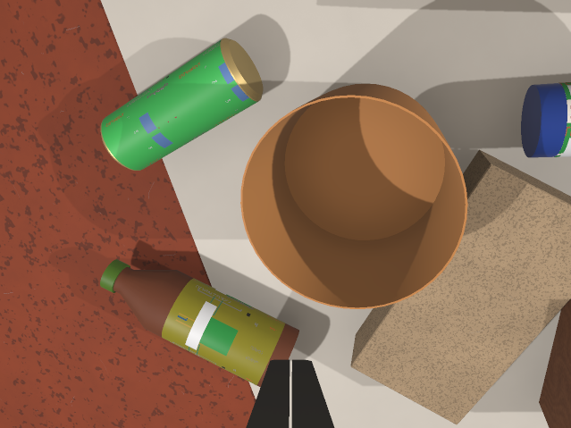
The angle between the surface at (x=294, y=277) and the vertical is 0°.
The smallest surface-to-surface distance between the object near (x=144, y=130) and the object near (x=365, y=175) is 3.0 cm.
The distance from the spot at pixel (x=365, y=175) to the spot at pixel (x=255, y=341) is 17.5 cm.
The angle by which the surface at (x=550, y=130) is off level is 5°.
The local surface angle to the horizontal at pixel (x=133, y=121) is 16°.
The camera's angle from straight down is 24°.
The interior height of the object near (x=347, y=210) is 11.1 cm.
